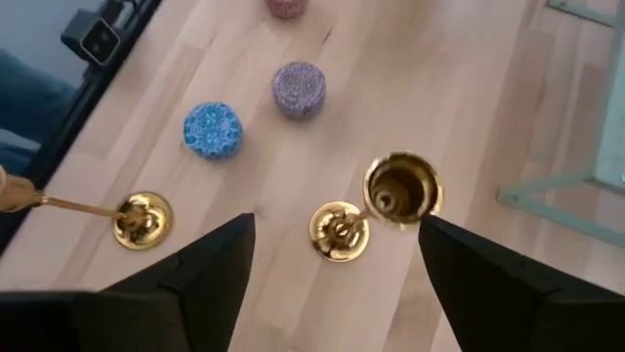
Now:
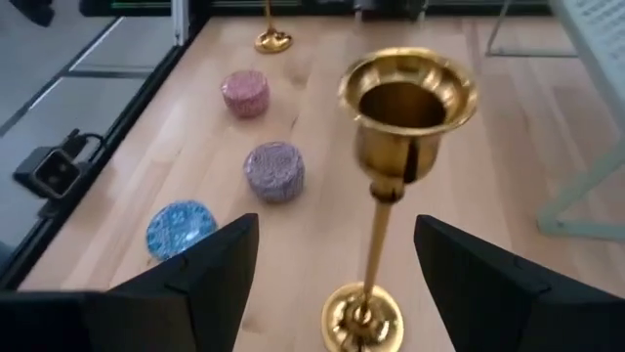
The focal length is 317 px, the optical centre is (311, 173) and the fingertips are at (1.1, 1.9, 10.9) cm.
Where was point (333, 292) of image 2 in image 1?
[325, 204]
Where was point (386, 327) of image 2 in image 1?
[356, 237]
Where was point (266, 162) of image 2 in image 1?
[293, 84]
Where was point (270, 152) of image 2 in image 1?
[298, 73]
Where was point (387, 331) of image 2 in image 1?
[356, 240]
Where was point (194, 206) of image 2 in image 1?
[225, 111]
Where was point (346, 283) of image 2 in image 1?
[336, 200]
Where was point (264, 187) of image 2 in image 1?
[287, 106]
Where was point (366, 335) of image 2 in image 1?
[340, 243]
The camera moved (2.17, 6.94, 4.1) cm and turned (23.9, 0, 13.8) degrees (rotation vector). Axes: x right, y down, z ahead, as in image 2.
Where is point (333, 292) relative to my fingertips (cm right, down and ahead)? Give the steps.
In image 1: (325, 204)
Lens distortion: small
Corrected for the turn = (325, 204) rotated by (-23.9, 0, -13.8) degrees = (352, 346)
Parallax in y = 346 − 292 = 54 px
Pixels from centre = 346 − 173 = 173 px
Depth = (focal length × move down − pixels from centre × move ahead) / parallax = (317 × 6.94 − 173 × 4.1) / 54 = (2199.98 − 709.3) / 54 = 1490.68 / 54 = 27.6 cm
Right of the camera = (x − centre x) × depth / focal length = (333 − 311) × 27.6 / 317 = 1.9 cm
Down from the camera = (y − centre y) × depth / focal length = (292 − 173) × 27.6 / 317 = 10.4 cm
Offset = (right, down, depth) − fingertips = (1.9, 10.4, 27.6) − (1.1, 1.9, 10.9) = (0.8, 8.5, 16.7) cm
Between the fingers? no
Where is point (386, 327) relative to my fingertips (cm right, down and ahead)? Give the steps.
In image 1: (356, 237)
Lens distortion: small
Corrected for the turn = (356, 237) rotated by (-23.9, 0, -13.8) degrees = (399, 379)
Parallax in y = 379 − 327 = 52 px
Pixels from centre = 379 − 173 = 206 px
Depth = (focal length × move down − pixels from centre × move ahead) / parallax = (317 × 6.94 − 206 × 4.1) / 52 = (2199.98 − 844.6) / 52 = 1355.38 / 52 = 26.1 cm
Right of the camera = (x − centre x) × depth / focal length = (386 − 311) × 26.1 / 317 = 6.2 cm
Down from the camera = (y − centre y) × depth / focal length = (327 − 173) × 26.1 / 317 = 12.7 cm
Offset = (right, down, depth) − fingertips = (6.2, 12.7, 26.1) − (1.1, 1.9, 10.9) = (5.1, 10.8, 15.2) cm
Between the fingers? no
